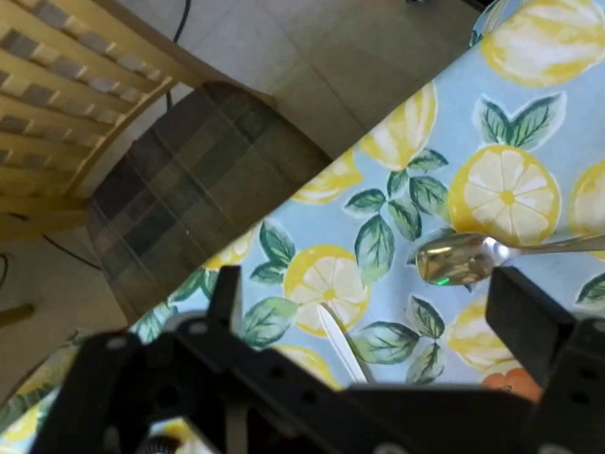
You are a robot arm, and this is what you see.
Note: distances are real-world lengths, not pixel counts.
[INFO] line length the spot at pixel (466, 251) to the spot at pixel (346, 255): 9.3cm
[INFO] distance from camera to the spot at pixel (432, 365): 37.1cm
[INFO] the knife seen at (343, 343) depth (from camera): 38.5cm
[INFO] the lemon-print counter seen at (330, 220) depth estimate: 38.4cm
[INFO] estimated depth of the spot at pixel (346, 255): 38.2cm
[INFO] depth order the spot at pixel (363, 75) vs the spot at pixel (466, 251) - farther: the spot at pixel (363, 75)
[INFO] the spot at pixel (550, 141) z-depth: 34.0cm
